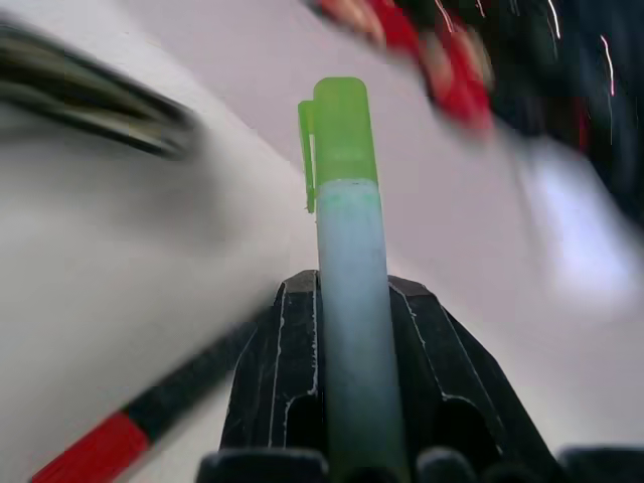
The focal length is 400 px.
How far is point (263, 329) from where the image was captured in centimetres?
7.2

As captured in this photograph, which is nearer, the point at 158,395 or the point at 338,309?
the point at 338,309

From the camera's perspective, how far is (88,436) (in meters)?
0.136

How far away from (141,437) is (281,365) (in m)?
0.114

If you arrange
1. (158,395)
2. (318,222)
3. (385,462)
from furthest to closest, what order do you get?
(158,395) > (318,222) > (385,462)

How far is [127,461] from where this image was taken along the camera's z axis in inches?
5.48

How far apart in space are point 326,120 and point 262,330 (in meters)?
0.053

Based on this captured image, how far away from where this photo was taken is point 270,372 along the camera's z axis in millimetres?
61

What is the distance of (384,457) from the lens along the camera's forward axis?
0.065m

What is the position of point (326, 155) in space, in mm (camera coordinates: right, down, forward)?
(2, -21, 94)

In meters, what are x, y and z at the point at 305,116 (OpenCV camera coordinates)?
(-0.003, -0.034, 0.106)

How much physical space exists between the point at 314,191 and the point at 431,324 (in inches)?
1.73

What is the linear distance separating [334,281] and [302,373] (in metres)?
0.023

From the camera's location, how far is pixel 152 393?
0.154 metres

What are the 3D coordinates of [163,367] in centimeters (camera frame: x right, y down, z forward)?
(-6.8, 5.5, 17.5)

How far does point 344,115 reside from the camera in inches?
3.83

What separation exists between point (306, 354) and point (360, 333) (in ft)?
0.042

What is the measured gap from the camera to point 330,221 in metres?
0.086

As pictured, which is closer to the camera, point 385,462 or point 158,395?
point 385,462

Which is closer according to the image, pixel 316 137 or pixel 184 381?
pixel 316 137

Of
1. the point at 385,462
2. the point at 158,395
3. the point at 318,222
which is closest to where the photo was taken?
the point at 385,462

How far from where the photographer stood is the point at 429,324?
0.228ft
